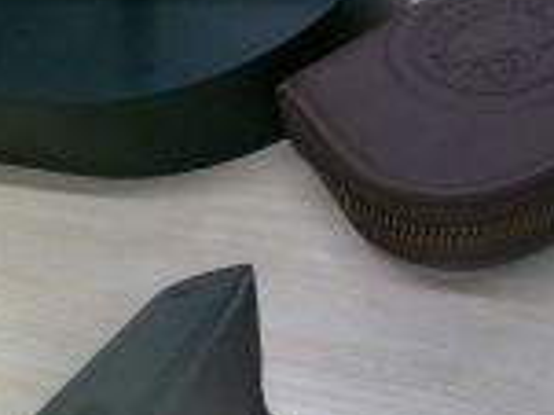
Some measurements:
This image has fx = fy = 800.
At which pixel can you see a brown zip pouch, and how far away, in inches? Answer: (504, 89), 7.7 inches
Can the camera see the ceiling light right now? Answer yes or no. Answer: No
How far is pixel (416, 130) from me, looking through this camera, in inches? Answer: About 7.6 inches.
